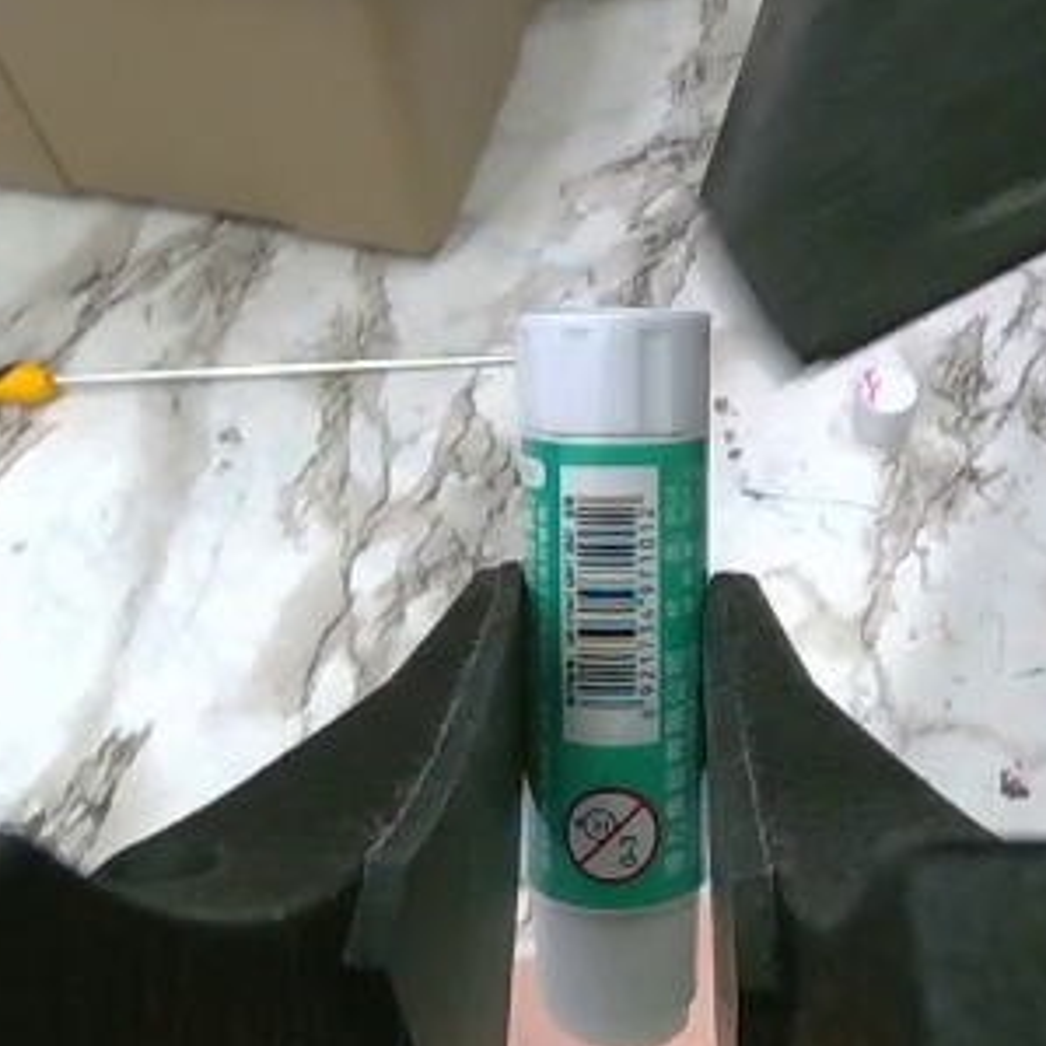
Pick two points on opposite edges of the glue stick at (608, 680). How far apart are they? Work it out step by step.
Actual size: about 1.4 cm
Endpoints: (529, 680), (697, 680)
Size in pixels = 697 - 529 = 168 px
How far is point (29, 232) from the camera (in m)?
0.513
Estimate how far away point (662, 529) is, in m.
0.133
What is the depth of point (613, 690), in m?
0.132
